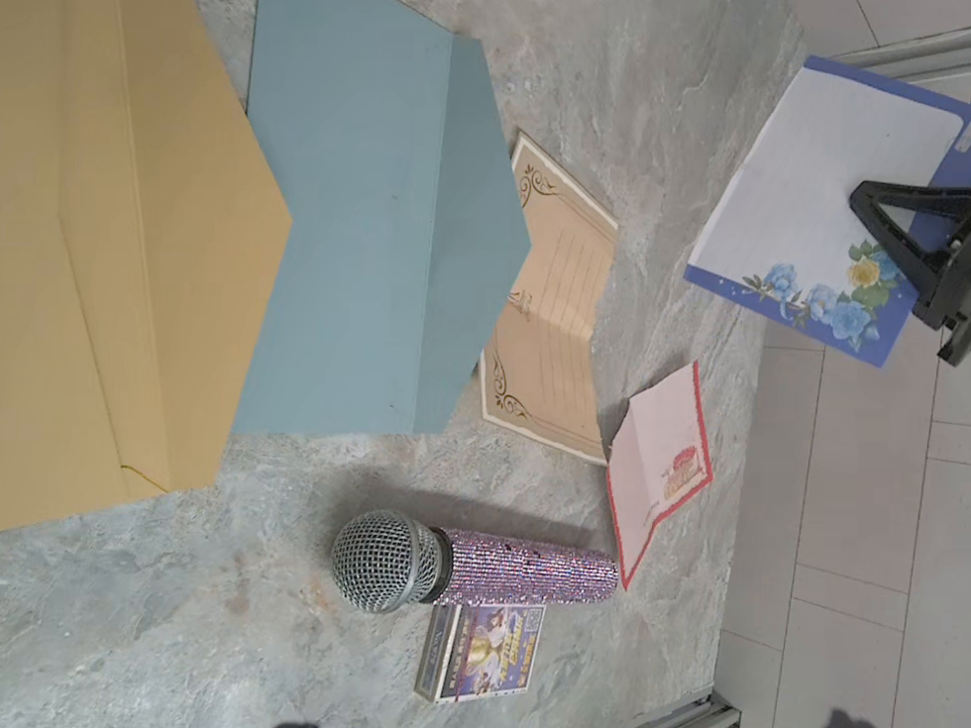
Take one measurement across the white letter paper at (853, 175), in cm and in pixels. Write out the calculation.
Actual span ≈ 15.2 cm
Edge pixels: (781, 323), (899, 82)
Span in pixels = √((899 - 781)² + (323 - 82)²) = 268 px
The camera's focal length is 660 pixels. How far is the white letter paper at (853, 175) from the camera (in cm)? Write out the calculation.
Depth = focal length · actual span / span in pixels = 660 · 15.2 / 268 = 37.4 cm
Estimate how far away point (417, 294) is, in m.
0.383
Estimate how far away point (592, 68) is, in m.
0.481
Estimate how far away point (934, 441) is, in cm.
69.1
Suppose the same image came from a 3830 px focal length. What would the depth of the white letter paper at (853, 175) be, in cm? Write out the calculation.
Depth = focal length · actual span / span in pixels = 3830 · 15.2 / 268 = 217.2 cm
